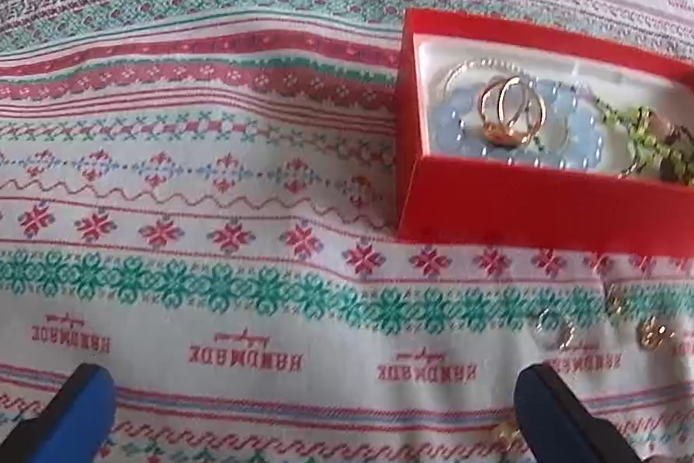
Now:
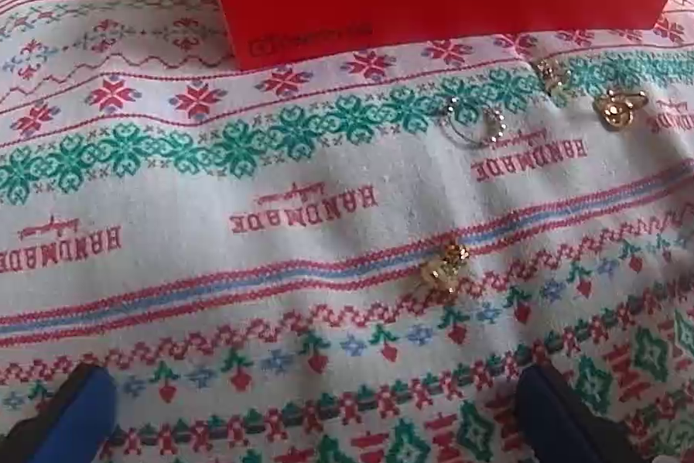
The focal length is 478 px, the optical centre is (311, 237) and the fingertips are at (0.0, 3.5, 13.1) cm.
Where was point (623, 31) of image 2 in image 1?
[679, 260]
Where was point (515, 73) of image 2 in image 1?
[591, 294]
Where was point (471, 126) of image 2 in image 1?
[550, 332]
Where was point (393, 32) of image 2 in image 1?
[515, 238]
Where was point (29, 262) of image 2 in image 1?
[218, 359]
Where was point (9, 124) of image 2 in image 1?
[206, 232]
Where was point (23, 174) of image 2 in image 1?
[225, 289]
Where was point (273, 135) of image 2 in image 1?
[417, 309]
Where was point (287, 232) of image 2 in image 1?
[414, 386]
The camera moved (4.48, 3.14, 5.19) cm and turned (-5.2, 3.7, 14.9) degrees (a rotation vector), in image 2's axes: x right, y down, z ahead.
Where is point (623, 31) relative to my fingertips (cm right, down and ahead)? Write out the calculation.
Match in image 1: (679, 260)
Lens distortion: too large to triangulate
Depth by eye ≈ 15.3 cm
Right of the camera ≈ 12.9 cm
Down from the camera ≈ -8.5 cm
From the fingertips = (right, down, depth) − fingertips = (12.9, -8.5, 15.3) − (0.0, 3.5, 13.1) = (12.9, -12.0, 2.2) cm
Would the fingertips close on that exact spot? no
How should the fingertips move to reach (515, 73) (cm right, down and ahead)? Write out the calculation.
Match in image 1: (591, 294)
Lens distortion: too large to triangulate
Depth by eye ≈ 14.3 cm
Right of the camera ≈ 6.8 cm
Down from the camera ≈ -5.5 cm
From the fingertips = (right, down, depth) − fingertips = (6.8, -5.5, 14.3) − (0.0, 3.5, 13.1) = (6.8, -9.0, 1.2) cm
Would the fingertips close on that exact spot? no
